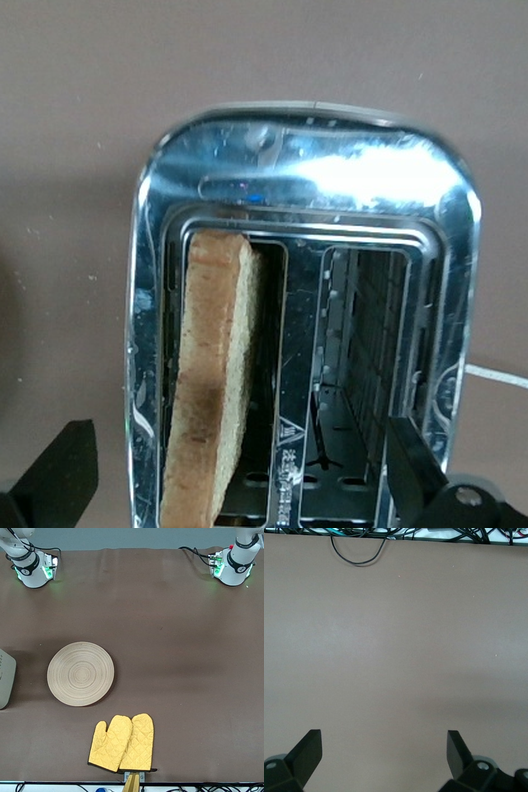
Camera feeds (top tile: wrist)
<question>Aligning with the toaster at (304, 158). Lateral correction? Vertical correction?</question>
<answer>right: 2.3 cm, up: 9.1 cm</answer>
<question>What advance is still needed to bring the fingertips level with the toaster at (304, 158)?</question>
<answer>4.5 cm</answer>
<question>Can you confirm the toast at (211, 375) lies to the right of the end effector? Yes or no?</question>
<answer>no</answer>
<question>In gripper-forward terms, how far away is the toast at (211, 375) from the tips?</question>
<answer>1.5 cm</answer>
